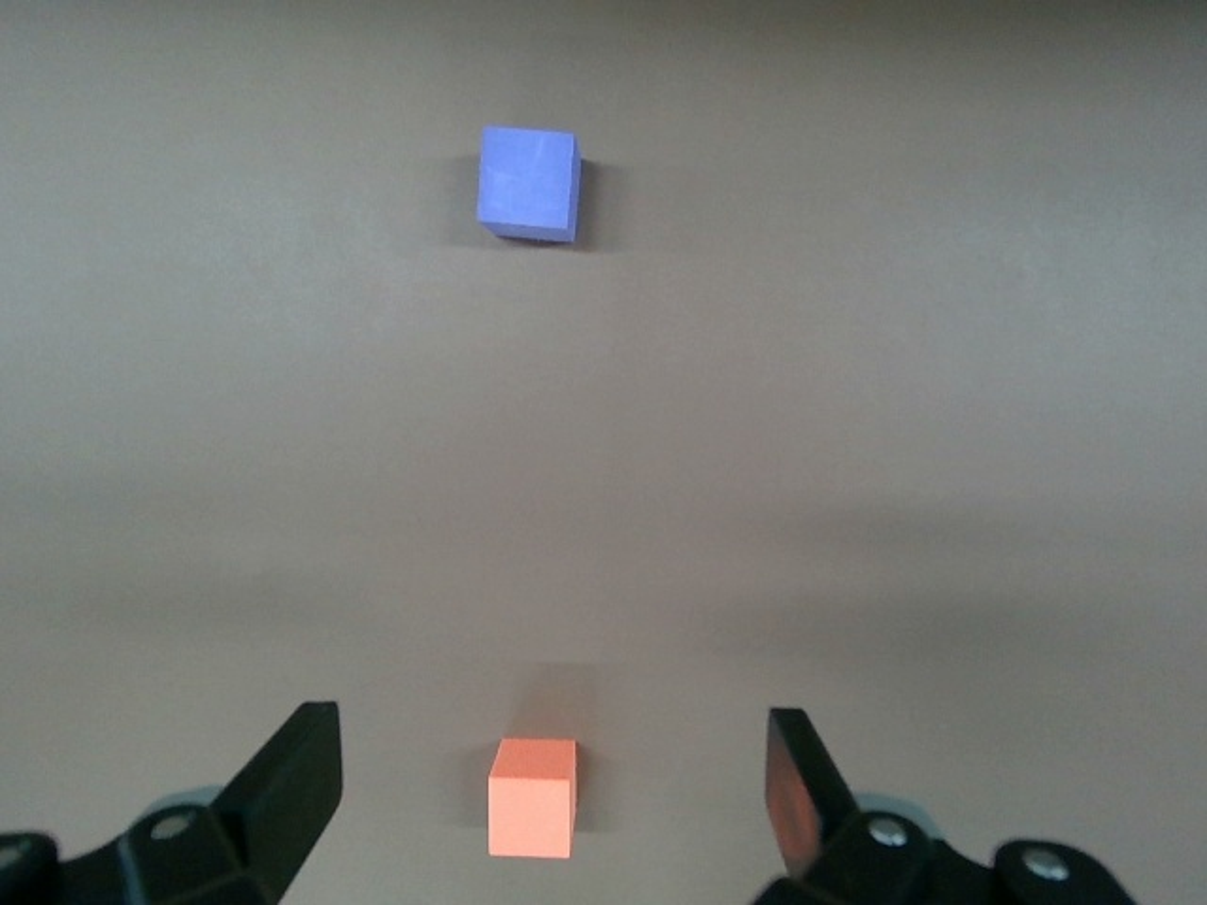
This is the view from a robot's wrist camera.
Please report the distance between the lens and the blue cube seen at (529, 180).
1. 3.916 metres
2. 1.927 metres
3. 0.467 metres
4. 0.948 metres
3
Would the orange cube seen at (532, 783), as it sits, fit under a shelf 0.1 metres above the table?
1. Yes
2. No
1
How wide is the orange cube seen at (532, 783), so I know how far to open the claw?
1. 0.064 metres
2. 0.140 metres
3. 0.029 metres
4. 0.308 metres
1
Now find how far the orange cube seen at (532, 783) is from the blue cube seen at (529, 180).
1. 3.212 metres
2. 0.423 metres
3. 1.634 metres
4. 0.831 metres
2
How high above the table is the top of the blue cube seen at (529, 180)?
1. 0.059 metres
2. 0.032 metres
1
